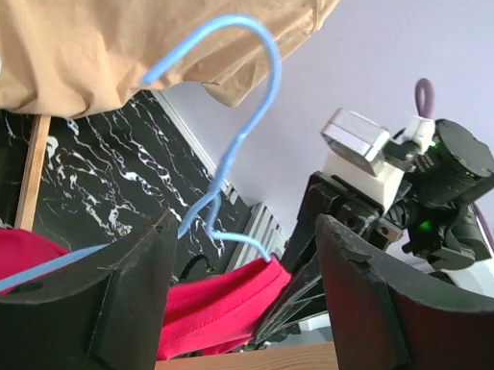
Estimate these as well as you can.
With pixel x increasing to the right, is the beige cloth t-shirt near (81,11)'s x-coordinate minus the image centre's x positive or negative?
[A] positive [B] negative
B
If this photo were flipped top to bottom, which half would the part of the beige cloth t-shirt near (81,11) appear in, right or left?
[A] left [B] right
A
